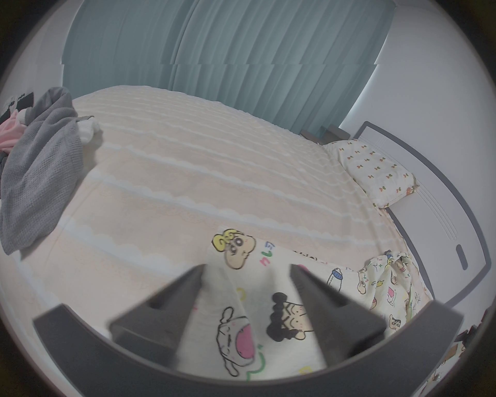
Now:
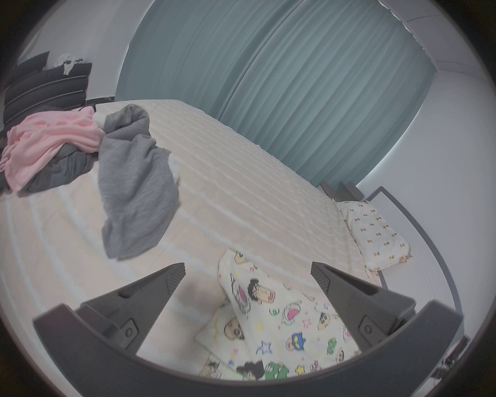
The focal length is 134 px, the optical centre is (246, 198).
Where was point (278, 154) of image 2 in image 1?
[246, 110]
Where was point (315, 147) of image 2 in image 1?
[285, 93]
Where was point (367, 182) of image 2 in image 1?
[350, 121]
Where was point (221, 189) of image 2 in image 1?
[161, 137]
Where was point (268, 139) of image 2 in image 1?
[231, 96]
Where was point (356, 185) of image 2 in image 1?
[339, 126]
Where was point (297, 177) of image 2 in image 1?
[272, 125]
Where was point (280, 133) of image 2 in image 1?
[242, 87]
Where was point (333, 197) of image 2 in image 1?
[318, 142]
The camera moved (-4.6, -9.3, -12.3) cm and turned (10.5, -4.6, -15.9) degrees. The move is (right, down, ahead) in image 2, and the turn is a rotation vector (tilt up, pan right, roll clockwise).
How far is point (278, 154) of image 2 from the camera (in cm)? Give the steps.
In image 1: (246, 110)
Lens distortion: too large to triangulate
Depth ≈ 131.6 cm
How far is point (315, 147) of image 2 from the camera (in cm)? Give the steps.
In image 1: (285, 93)
Lens distortion: too large to triangulate
Depth ≈ 120.7 cm
